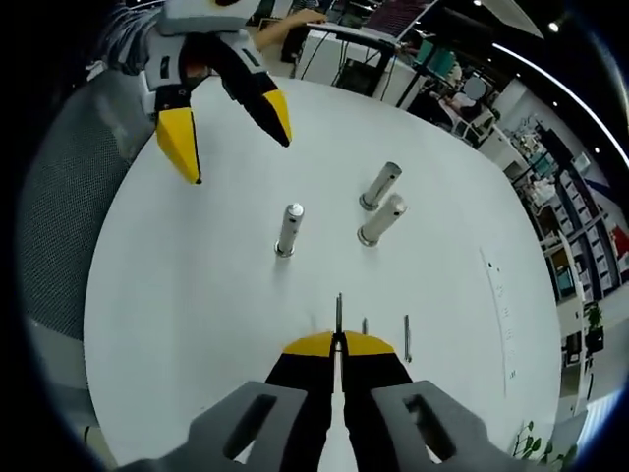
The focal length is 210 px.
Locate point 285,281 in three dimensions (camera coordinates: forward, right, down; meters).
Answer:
(0.181, -0.037, 0.037)

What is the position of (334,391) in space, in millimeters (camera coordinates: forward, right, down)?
(144, 6, 130)

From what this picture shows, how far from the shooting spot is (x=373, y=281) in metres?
0.208

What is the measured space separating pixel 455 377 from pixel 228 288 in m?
0.275

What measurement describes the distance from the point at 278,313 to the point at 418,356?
15.2cm

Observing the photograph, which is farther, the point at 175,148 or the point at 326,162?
the point at 326,162

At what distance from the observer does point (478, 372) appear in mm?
187

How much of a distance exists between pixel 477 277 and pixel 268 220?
0.315m

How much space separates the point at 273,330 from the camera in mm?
157

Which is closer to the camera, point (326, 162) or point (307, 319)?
point (307, 319)

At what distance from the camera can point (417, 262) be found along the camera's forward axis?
9.37 inches

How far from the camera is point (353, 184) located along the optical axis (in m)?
0.267

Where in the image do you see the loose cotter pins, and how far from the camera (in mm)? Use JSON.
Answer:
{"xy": [407, 337], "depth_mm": 187}

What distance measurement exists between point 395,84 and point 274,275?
2.053 m

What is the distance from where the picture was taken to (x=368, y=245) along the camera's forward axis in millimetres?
225

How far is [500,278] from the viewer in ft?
0.953

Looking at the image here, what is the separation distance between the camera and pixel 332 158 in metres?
0.280

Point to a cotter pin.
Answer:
(338, 313)

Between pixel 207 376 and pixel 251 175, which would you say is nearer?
pixel 207 376
